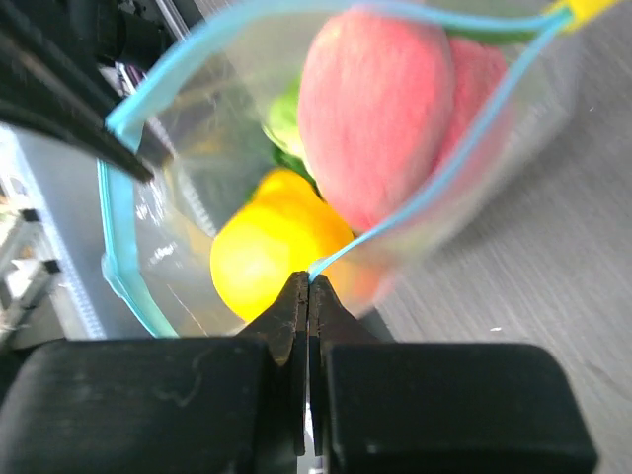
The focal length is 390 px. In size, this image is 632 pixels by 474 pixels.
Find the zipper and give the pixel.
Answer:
[434,188]

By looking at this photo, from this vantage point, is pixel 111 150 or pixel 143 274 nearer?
pixel 111 150

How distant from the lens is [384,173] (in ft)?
0.412

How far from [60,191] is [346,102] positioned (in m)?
0.755

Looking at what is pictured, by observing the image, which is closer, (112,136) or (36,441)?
(36,441)

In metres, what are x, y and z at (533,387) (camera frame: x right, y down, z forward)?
(0.018, 0.013, 0.033)

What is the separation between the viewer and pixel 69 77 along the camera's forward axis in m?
0.114

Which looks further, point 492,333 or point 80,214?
point 80,214

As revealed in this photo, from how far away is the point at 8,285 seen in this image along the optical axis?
33.39 inches

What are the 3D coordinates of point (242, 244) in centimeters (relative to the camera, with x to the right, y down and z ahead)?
(-3.5, 0.4, 18.2)

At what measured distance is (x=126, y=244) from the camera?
0.619ft

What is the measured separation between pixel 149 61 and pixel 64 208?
366 millimetres

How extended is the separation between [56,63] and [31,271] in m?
0.827

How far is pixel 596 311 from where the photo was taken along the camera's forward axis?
0.309 metres

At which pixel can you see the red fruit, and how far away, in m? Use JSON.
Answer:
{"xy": [380, 109], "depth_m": 0.119}

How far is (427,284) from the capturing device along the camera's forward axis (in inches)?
14.90

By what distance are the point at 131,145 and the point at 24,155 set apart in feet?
2.665

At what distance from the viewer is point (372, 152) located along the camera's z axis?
12.3cm

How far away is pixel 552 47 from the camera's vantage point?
0.988 ft
